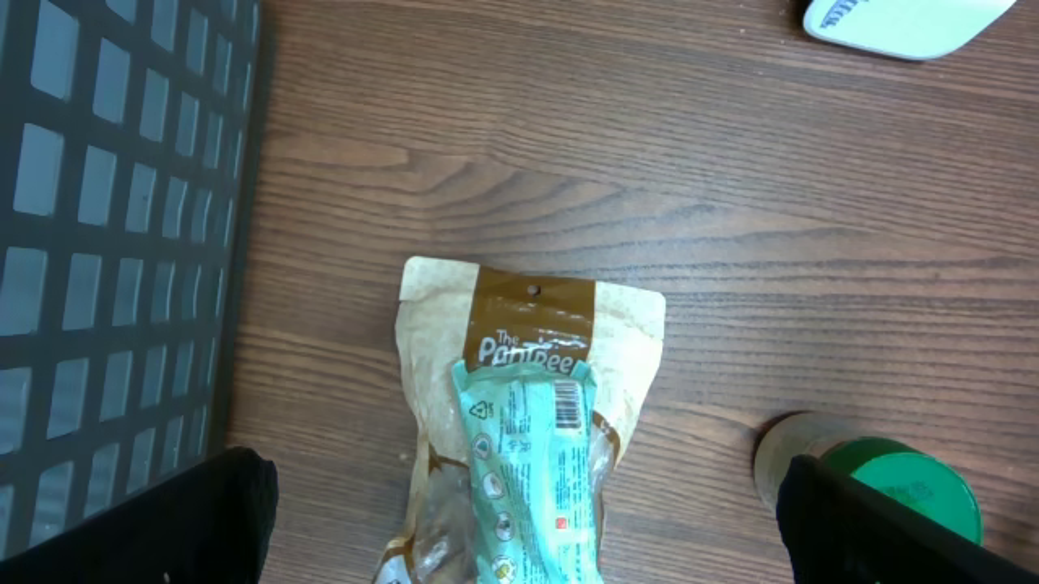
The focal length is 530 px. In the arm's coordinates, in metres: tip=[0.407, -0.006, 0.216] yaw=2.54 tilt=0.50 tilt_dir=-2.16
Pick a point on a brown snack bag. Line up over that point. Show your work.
Brown snack bag: at (489, 317)
Where the gripper would land: (521, 372)
Gap right in the picture: about -0.018 m
Gap up in the picture: about 0.028 m
Picture right, in the arm's axes = (cos(yaw), sin(yaw)) = (cos(2.54), sin(2.54)) = (-0.824, 0.566)
Picture up, in the arm's axes = (-sin(yaw), cos(yaw)) = (-0.566, -0.824)
Move = gap right * picture right + gap up * picture up = -0.018 * (-0.824, 0.566) + 0.028 * (-0.566, -0.824) = (-0.001, -0.033) m
Target = tip + move = (0.407, -0.006) + (-0.001, -0.033) = (0.406, -0.039) m
Length of the move = sqrt((-0.001)^2 + (-0.033)^2) = 0.033 m
Lined up to begin with (within 0.02 m)? 0.033 >= 0.02, so no
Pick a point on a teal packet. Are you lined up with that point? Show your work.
Teal packet: at (525, 403)
Where the gripper would land: (521, 372)
Gap right in the picture: about 0.002 m
Gap up in the picture: about -0.016 m
Picture right, in the arm's axes = (cos(yaw), sin(yaw)) = (cos(2.54), sin(2.54)) = (-0.824, 0.566)
Picture up, in the arm's axes = (-sin(yaw), cos(yaw)) = (-0.566, -0.824)
Move = gap right * picture right + gap up * picture up = 0.002 * (-0.824, 0.566) + (-0.016) * (-0.566, -0.824) = (0.007, 0.014) m
Target = tip + move = (0.407, -0.006) + (0.007, 0.014) = (0.414, 0.008) m
Length of the move = sqrt(0.007^2 + 0.014^2) = 0.016 m
Lined up (within 0.02 m)? 0.016 < 0.02, so yes
